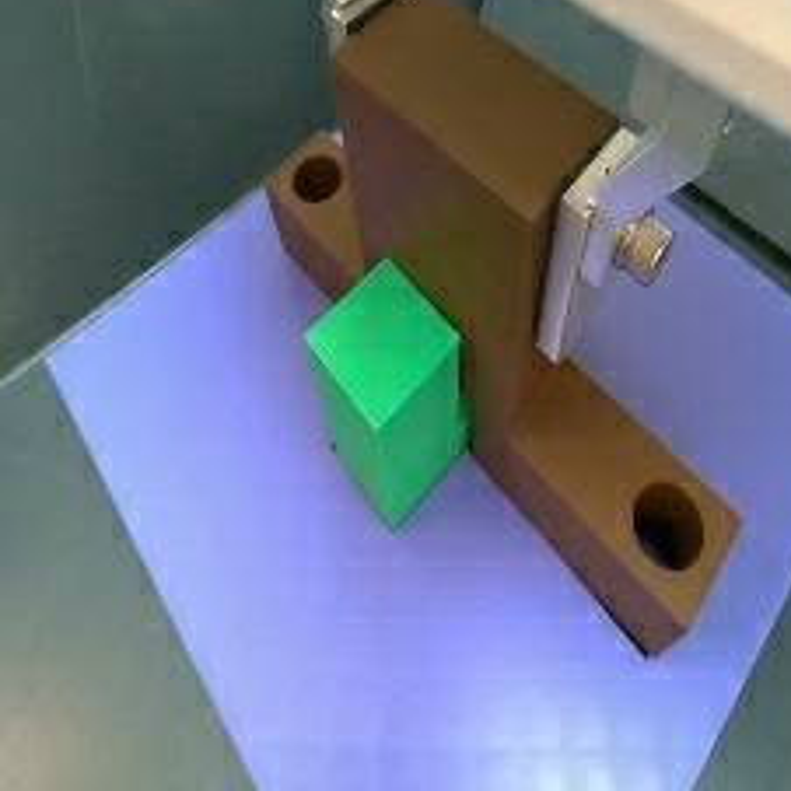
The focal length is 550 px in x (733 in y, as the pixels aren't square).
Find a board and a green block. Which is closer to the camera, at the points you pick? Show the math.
Board: pixel (211, 561), depth ≈ 17.3 cm
Green block: pixel (393, 393), depth ≈ 13.9 cm
Compare the depths: 13.9 < 17.3
Closer to the camera: green block
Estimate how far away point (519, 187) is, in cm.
10.8
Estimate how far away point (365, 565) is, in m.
0.174
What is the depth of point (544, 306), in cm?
12.9
